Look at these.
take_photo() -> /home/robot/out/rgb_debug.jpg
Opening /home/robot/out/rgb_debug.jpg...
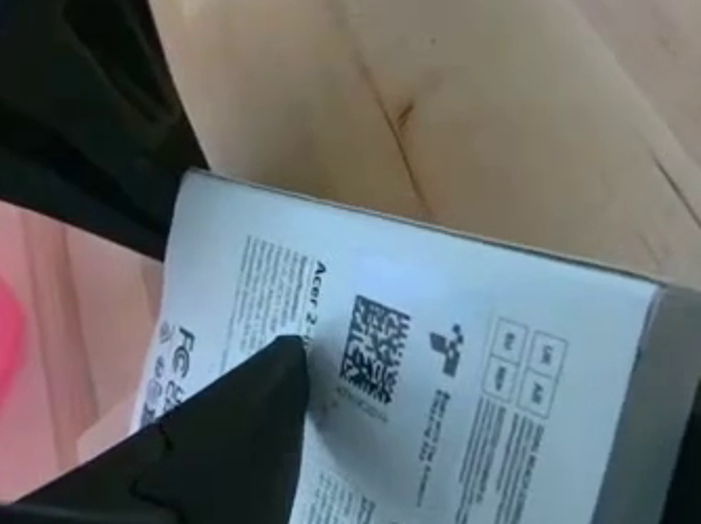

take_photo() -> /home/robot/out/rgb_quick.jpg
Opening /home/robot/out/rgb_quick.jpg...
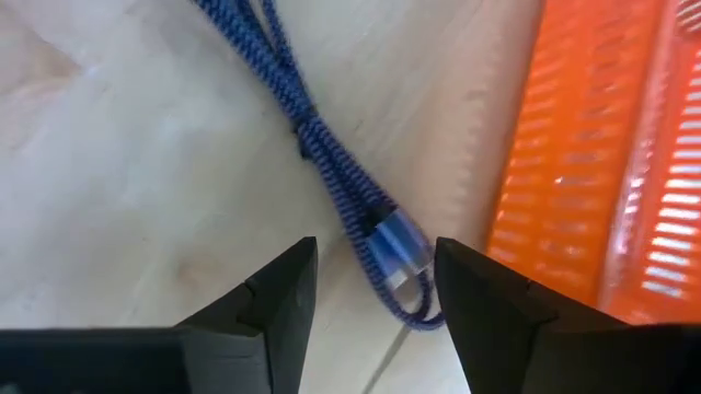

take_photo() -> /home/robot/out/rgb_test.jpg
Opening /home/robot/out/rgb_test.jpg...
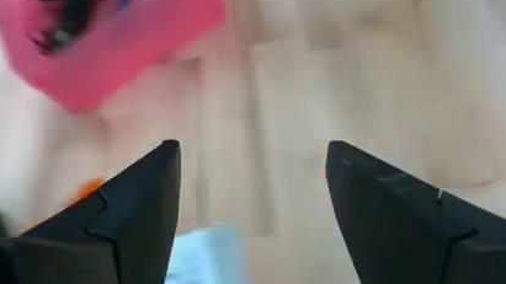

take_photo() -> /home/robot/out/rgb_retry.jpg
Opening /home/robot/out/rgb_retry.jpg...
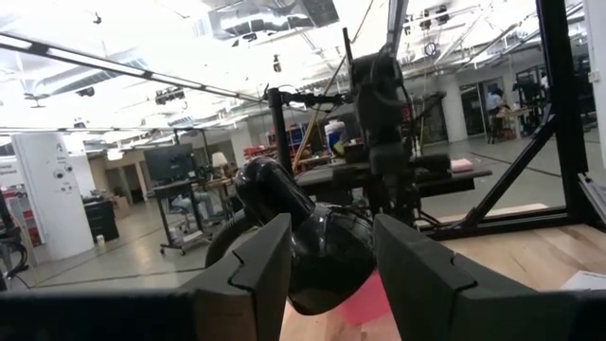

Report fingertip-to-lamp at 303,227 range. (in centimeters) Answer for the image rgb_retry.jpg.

The lamp at 303,227 sits 20.5 centimeters from the gripper's fingertips.

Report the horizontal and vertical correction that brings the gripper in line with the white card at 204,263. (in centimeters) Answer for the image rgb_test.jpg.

The sideways and vertical offset from the gripper's axis to the white card at 204,263 is 1.9 centimeters left and 13.0 centimeters down.

